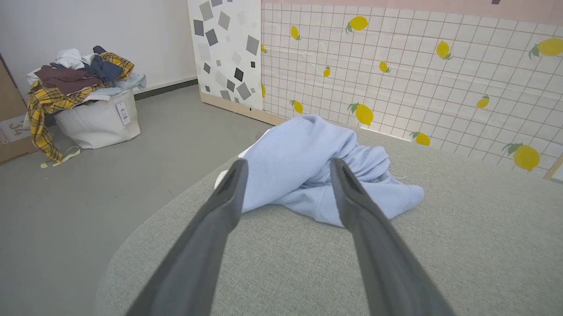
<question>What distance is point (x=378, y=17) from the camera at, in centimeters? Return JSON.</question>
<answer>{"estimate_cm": 79}</answer>
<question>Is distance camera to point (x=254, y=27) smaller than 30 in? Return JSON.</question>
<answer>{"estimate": false}</answer>
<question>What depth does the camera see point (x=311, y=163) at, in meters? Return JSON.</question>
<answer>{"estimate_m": 0.27}</answer>
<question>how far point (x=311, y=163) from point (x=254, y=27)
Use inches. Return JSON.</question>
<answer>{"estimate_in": 41}</answer>
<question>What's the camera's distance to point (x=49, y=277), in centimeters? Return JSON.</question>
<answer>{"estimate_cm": 56}</answer>
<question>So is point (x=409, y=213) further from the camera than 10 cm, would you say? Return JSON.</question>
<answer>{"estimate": true}</answer>
